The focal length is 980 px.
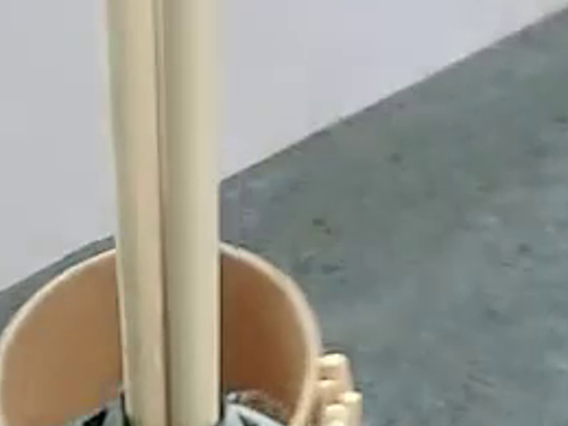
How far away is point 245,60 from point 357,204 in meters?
0.093

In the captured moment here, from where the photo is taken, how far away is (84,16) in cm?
44.1

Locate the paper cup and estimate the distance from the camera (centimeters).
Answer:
(40,355), 23.4 centimeters

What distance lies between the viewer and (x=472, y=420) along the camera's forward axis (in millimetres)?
408

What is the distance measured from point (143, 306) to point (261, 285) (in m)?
0.121

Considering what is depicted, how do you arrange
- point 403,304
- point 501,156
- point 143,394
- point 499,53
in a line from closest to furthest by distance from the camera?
1. point 143,394
2. point 403,304
3. point 501,156
4. point 499,53

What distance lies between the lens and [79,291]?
0.238 metres

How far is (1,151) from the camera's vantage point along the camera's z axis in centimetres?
45.3

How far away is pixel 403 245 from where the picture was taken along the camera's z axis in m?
0.486

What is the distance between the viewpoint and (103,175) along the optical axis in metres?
0.492

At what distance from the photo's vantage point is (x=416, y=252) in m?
0.483

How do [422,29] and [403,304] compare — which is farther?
[422,29]

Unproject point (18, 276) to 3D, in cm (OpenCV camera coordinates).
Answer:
(-13.6, 3.2, 49.6)

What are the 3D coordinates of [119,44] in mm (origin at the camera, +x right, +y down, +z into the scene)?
(-18, -19, 111)

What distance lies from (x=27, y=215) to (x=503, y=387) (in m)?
0.238

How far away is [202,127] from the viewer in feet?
0.373

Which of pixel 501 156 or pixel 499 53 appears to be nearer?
pixel 501 156

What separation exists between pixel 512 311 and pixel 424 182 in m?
0.097
